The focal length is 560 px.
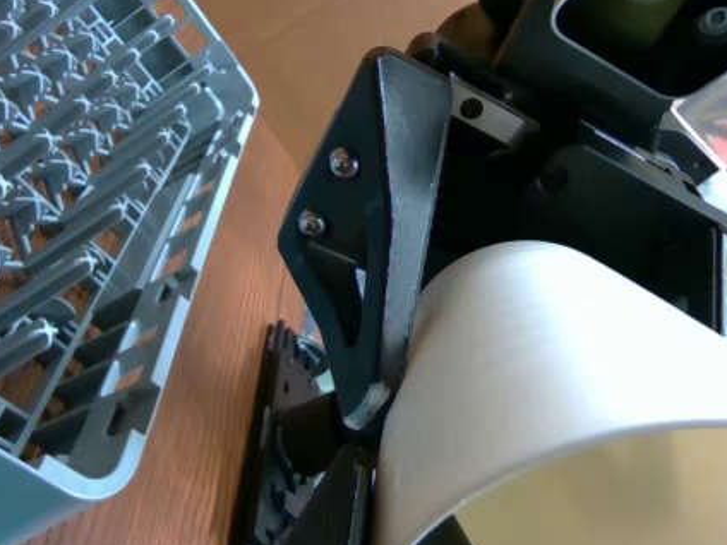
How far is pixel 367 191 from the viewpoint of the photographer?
0.119 m

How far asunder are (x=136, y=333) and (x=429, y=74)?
10.35 inches

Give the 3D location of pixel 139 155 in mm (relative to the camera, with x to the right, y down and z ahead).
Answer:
(-164, -86, 413)

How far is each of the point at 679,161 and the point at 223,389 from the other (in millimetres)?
393

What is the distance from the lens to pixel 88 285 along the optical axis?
393 mm

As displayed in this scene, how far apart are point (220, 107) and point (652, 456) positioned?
1.878 feet

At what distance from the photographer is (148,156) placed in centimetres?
41.0

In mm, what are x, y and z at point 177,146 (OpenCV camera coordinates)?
(-189, -128, 570)

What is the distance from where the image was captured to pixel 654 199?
0.147m

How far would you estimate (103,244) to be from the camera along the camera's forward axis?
437 mm

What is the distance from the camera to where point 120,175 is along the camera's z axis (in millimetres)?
421

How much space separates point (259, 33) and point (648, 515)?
0.800 metres

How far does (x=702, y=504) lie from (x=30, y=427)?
32.0cm

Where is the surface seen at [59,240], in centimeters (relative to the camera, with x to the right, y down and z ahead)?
(-18.6, -1.9, 34.3)

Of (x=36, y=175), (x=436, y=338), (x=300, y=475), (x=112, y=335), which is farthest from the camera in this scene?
(x=300, y=475)

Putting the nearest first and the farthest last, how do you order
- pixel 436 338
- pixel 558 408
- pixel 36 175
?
pixel 558 408 → pixel 436 338 → pixel 36 175

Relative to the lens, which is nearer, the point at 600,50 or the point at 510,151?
the point at 600,50

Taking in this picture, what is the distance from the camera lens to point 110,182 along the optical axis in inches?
16.84

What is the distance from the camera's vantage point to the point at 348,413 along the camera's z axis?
105 millimetres

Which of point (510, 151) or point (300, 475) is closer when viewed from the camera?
point (510, 151)

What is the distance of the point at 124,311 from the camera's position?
0.365 metres

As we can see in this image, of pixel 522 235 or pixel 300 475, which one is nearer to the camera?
pixel 522 235

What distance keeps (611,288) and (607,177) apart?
6.3cm
